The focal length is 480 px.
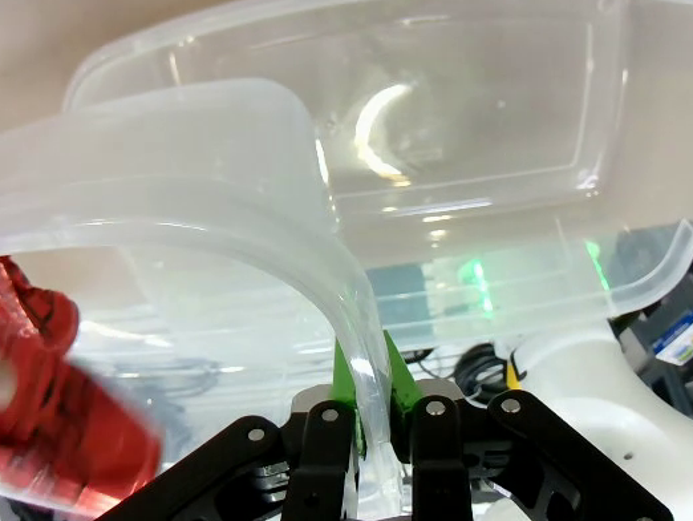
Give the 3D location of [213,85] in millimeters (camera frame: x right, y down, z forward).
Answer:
(-76, -99, 256)

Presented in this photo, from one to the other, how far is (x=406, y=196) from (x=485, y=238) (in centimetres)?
7.7

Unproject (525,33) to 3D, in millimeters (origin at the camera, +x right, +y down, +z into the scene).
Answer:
(105, -133, 250)

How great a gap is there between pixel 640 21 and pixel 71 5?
35.0cm

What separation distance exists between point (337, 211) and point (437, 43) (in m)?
0.137

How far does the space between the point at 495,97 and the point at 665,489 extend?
327 mm

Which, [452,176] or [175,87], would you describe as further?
[452,176]

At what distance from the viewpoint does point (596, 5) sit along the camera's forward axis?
23.5 centimetres

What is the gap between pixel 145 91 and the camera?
0.263m

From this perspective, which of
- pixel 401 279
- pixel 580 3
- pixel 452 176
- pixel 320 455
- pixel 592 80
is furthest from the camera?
pixel 401 279

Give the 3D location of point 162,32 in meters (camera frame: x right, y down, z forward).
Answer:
(-0.103, -0.126, 0.235)

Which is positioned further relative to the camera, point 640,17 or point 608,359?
point 608,359

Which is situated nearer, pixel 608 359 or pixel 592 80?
pixel 592 80

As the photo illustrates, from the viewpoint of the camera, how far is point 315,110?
0.933ft

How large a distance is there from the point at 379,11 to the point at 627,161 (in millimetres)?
215

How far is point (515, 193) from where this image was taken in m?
0.333

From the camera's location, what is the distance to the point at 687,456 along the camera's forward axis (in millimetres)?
301

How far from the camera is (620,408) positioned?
353mm

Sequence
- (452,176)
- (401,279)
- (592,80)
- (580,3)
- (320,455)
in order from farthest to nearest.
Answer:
(401,279) → (452,176) → (592,80) → (580,3) → (320,455)

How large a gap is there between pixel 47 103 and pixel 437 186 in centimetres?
27.5

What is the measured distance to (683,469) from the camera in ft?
0.968

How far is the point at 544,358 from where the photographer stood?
41.3 cm

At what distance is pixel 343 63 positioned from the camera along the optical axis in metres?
0.264
